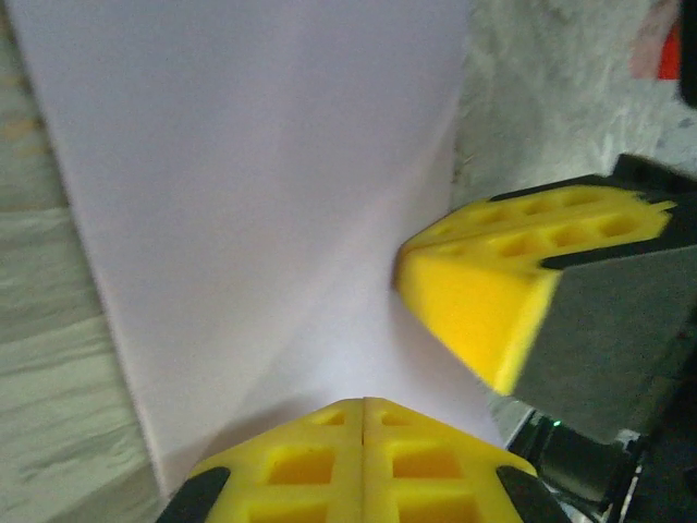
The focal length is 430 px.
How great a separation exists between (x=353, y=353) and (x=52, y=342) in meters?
0.073

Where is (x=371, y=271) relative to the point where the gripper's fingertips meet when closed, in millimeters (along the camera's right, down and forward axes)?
(3, -33, 18)

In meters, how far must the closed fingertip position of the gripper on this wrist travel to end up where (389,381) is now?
0.046

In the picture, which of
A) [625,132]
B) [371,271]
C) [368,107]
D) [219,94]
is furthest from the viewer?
[625,132]

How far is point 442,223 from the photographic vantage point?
0.405ft

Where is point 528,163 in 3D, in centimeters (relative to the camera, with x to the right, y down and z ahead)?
(7.1, -4.0, 17.4)

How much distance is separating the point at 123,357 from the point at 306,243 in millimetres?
40

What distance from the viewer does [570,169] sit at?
0.223 meters

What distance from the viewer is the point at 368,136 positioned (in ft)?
0.307

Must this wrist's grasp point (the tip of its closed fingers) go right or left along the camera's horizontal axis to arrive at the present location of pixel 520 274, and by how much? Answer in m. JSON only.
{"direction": "right", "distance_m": 0.034}

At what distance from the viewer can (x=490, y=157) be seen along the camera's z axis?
0.144 m

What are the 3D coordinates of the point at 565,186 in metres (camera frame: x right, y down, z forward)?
(0.063, -0.022, 0.126)

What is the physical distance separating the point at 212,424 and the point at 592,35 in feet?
0.705

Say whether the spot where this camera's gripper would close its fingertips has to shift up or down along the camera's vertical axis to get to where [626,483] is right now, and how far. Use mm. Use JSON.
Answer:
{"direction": "down", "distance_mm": 134}

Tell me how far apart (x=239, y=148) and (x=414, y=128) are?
5.1 cm

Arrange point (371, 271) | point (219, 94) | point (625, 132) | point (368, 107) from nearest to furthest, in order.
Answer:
point (219, 94) → point (368, 107) → point (371, 271) → point (625, 132)

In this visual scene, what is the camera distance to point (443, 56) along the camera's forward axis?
106mm

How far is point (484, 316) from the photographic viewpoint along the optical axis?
0.099 m

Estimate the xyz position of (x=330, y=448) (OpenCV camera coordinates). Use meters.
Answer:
(-0.004, 0.031, 0.070)

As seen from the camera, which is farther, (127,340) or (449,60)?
(449,60)

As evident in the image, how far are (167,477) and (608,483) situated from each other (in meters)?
0.361

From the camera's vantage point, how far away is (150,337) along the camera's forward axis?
0.068 meters

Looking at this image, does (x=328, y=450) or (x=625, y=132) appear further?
(x=625, y=132)

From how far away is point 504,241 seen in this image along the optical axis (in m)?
0.106

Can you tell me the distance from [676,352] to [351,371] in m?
0.080

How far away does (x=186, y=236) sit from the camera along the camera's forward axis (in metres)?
0.068

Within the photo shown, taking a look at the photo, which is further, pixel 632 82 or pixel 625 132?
pixel 625 132
